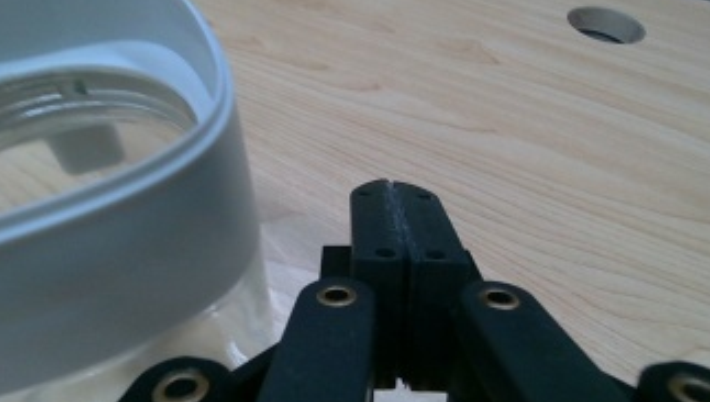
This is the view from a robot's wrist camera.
Query: Tell me how far into the scene the spot at pixel (352, 62) sits, measured from the camera. Use cm.
Result: The spot at pixel (352, 62) lies at roughly 28.4 cm from the camera.
Query: Tell me how far into the scene the spot at pixel (427, 321) sits, measured from the camera. Use cm.
Result: The spot at pixel (427, 321) lies at roughly 8.0 cm from the camera.
Query: Tell me how far into the scene the spot at pixel (319, 187) sits, measured from the camera. Use cm.
Result: The spot at pixel (319, 187) lies at roughly 21.6 cm from the camera.
Query: Tell me how far into the scene the spot at pixel (427, 372) sits, measured from the camera. Use cm.
Result: The spot at pixel (427, 372) lies at roughly 8.1 cm from the camera.
Query: Tell me how far into the scene the spot at pixel (660, 165) sits, measured from the camera. Use cm.
Result: The spot at pixel (660, 165) lies at roughly 24.0 cm from the camera.
Query: Tell me how far into the scene the spot at pixel (429, 299) sits, measured from the camera. Use cm.
Result: The spot at pixel (429, 299) lies at roughly 8.0 cm from the camera.
